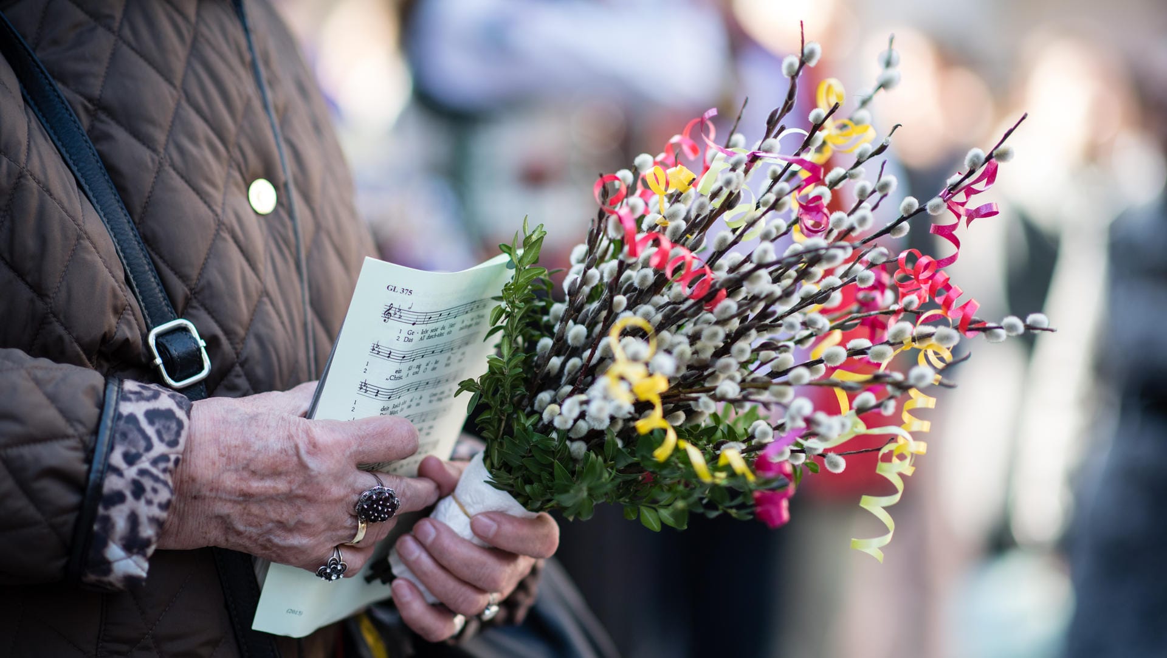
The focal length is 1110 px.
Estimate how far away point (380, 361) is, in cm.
60.2
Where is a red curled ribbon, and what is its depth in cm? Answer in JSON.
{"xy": [664, 246], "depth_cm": 52.8}
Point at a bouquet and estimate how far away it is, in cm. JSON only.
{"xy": [727, 329], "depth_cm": 57.2}
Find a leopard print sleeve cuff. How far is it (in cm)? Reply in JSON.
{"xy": [135, 483], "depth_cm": 53.9}
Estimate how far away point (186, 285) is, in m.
0.621
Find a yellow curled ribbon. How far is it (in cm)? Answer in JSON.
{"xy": [902, 447], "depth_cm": 56.5}
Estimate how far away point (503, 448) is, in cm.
61.2
